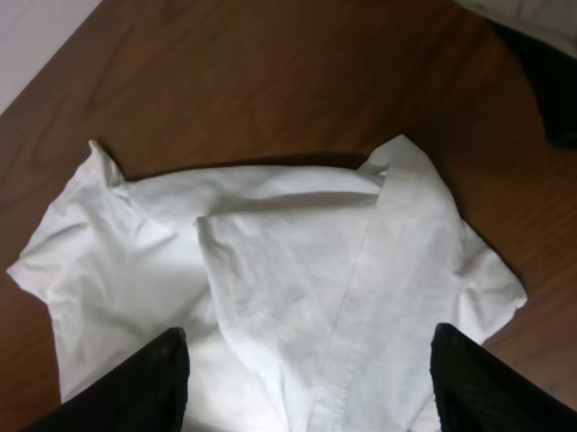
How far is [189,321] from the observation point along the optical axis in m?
0.34

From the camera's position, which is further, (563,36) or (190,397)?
(190,397)

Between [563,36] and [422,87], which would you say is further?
[422,87]

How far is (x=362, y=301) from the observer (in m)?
0.25

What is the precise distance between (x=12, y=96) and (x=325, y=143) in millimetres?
441

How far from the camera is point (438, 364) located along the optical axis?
0.297 feet

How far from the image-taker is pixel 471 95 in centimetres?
25.7

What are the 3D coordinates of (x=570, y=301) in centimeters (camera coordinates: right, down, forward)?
(16.5, 5.0, 21.9)

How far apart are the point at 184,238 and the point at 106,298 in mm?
111

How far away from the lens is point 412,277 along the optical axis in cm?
23.9

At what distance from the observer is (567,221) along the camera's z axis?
0.22 m

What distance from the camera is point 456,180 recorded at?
255mm

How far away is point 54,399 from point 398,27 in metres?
0.48

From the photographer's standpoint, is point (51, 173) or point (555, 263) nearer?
point (555, 263)

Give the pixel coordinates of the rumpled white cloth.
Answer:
[285,276]

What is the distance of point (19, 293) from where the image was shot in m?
0.46

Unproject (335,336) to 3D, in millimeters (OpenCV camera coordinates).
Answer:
(31, 79, 254)

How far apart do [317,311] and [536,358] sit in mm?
134
